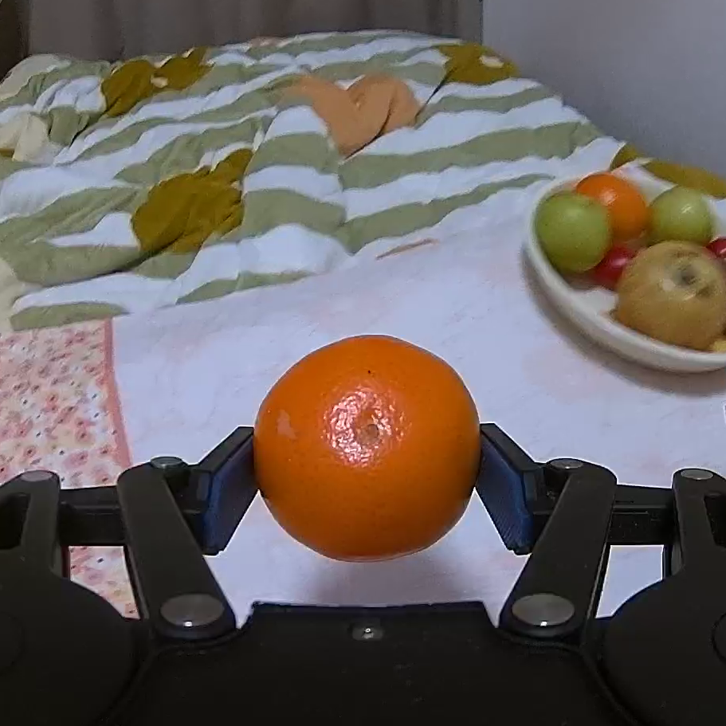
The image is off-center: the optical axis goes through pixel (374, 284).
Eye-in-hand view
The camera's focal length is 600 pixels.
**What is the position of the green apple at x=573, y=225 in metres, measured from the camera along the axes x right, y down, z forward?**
(0.128, -0.050, 0.354)

